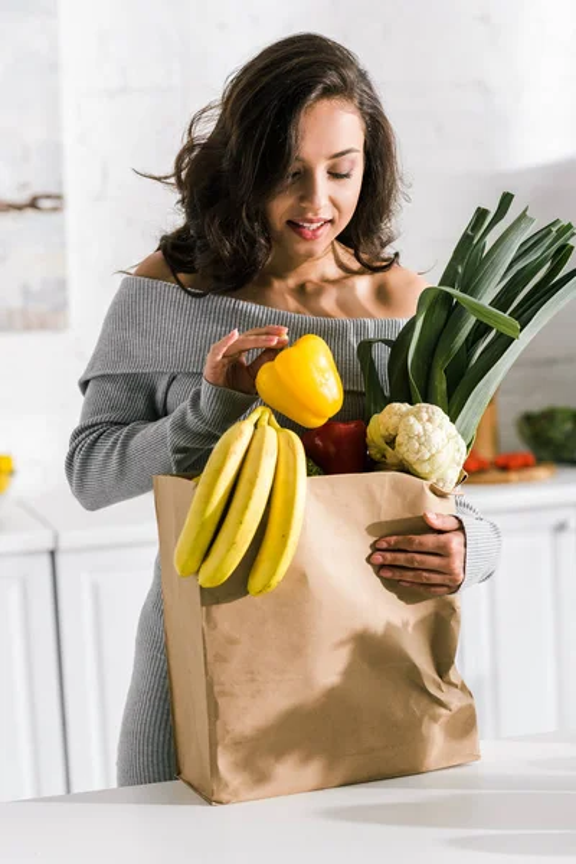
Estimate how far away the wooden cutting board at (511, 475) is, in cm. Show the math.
Endpoints: (464, 480), (556, 471)
True size ~ 22.7 cm
Apparent size = sqrt((556 - 464)**2 + (480 - 471)**2) = 92 px
Focal length ~ 1120 px
Depth = focal length * true size / apparent size = 1120 * 22.7 / 92 = 276.3 cm
